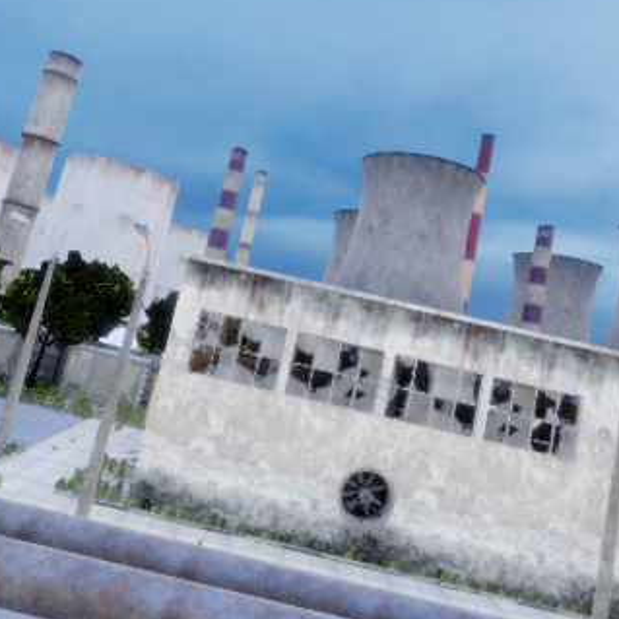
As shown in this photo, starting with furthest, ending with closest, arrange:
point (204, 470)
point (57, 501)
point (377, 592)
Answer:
1. point (204, 470)
2. point (57, 501)
3. point (377, 592)

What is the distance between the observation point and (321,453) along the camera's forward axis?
25.8m

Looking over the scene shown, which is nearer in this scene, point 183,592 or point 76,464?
point 183,592

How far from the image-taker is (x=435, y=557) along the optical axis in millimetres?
26034

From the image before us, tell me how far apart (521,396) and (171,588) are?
38.5 meters

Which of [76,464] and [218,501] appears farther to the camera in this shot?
[76,464]

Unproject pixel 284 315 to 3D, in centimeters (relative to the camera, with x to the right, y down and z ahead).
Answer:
(-109, 6, 2584)

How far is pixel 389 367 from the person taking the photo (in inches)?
1026

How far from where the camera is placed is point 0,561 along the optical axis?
630cm

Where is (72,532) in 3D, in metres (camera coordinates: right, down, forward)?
(-2.69, 2.45, 7.36)

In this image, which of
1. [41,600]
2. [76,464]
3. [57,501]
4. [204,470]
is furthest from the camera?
[76,464]

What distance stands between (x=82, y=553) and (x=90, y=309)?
3754cm

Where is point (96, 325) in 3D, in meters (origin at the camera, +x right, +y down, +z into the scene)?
(-15.31, 0.82, 44.32)

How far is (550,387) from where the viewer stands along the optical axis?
26425 millimetres

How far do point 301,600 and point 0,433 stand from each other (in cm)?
2369

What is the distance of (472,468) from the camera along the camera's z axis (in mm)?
26183

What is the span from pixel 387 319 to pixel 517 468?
773 centimetres

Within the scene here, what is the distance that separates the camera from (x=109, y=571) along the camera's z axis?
21.2 feet

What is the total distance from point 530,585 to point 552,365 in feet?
27.5

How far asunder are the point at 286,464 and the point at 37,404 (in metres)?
20.6

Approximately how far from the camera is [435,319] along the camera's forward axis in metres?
26.2

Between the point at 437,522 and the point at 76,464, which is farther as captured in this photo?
the point at 76,464

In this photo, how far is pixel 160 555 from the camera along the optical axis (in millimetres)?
7396
